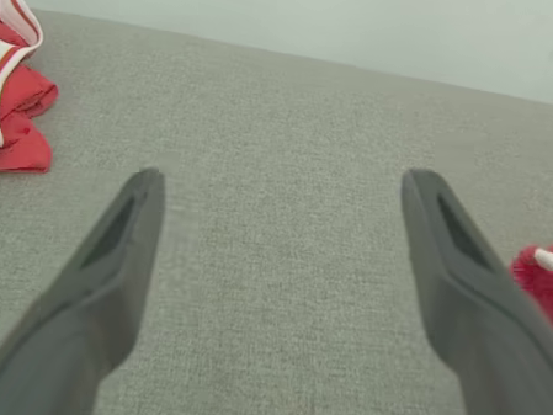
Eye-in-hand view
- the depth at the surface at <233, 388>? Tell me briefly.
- Roughly 231 mm from the viewpoint.
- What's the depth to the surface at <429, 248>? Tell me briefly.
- Its depth is about 87 mm.
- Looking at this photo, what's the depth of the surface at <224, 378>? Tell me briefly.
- 233 mm or so.
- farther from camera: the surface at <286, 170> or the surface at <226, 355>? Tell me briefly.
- the surface at <286, 170>
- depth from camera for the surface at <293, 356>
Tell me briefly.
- 245 mm.
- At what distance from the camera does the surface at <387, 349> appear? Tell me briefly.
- Estimated at 255 mm.
